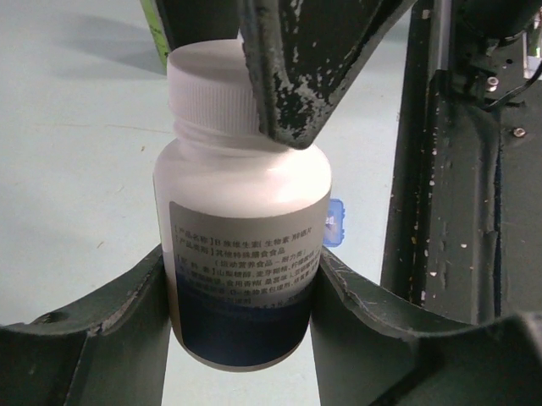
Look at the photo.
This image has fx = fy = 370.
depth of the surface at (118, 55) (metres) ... 0.384
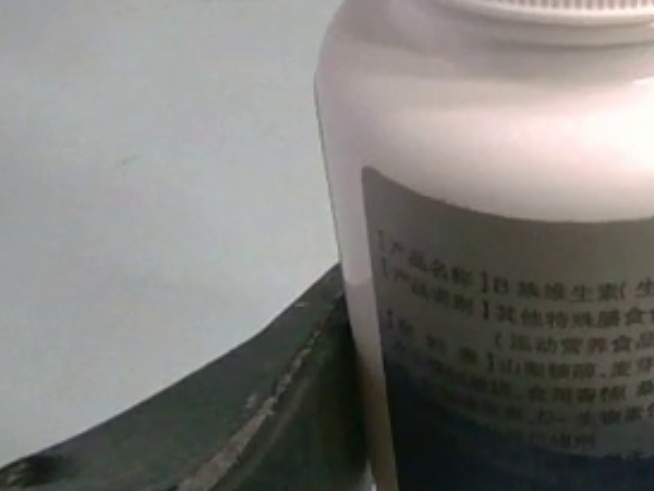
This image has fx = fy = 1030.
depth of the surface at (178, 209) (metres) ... 0.393
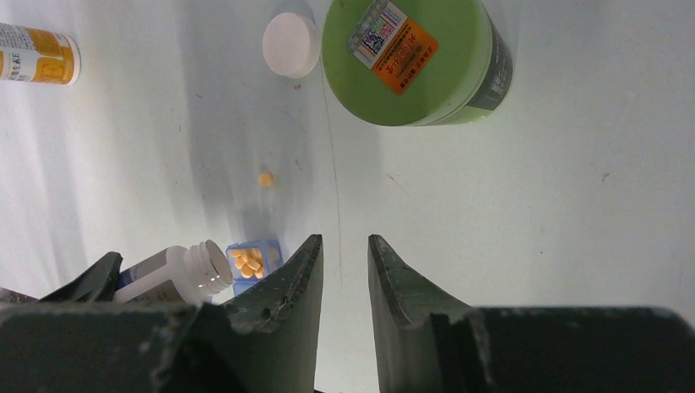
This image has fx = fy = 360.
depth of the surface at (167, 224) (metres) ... 0.347
